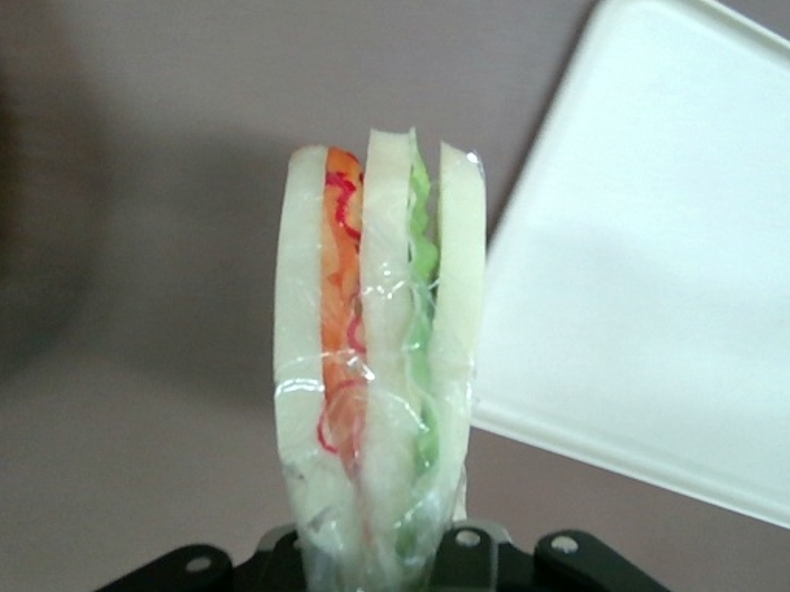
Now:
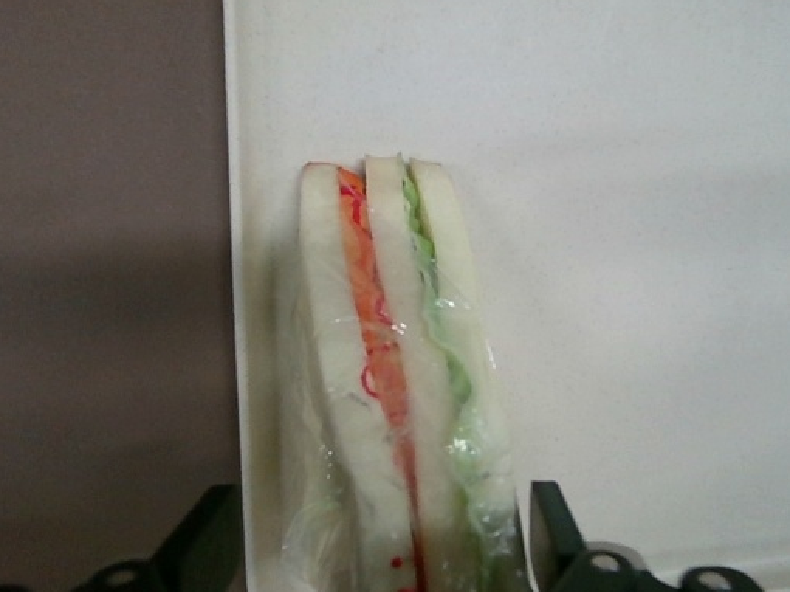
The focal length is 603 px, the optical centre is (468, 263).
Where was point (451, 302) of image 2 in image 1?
moved
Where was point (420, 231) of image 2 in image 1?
moved
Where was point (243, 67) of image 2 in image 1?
[577, 64]
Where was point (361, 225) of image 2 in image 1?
moved
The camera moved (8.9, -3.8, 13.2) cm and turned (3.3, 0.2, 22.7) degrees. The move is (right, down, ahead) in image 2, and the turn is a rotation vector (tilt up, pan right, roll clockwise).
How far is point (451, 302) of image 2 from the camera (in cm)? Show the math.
In image 1: it moved, so can't triangulate
Depth by eye ≈ 15.9 cm
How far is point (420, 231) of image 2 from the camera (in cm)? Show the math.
In image 1: it moved, so can't triangulate
Depth by eye ≈ 18.1 cm
